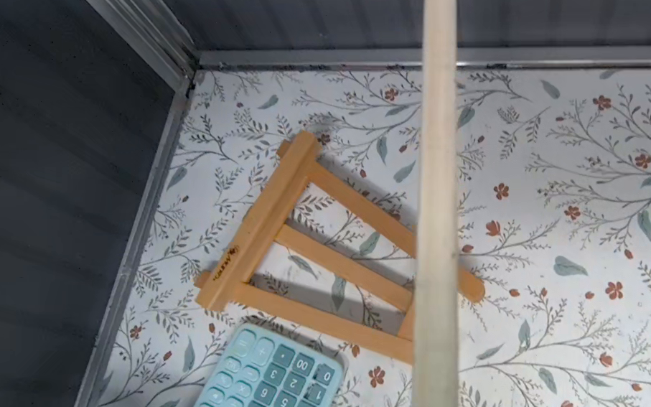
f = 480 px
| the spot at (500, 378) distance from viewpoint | 413 mm |
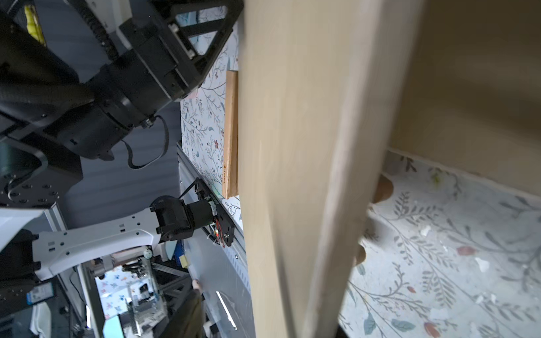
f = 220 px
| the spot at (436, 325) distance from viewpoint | 198 mm |
